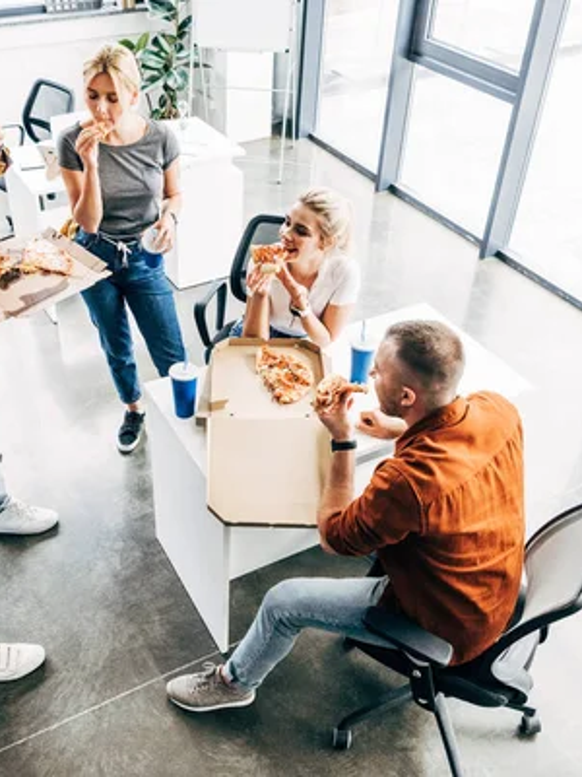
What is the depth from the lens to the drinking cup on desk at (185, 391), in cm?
229.7
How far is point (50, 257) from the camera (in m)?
2.787
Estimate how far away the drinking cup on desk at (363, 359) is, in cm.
250.0
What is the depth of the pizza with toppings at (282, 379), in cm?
235.7
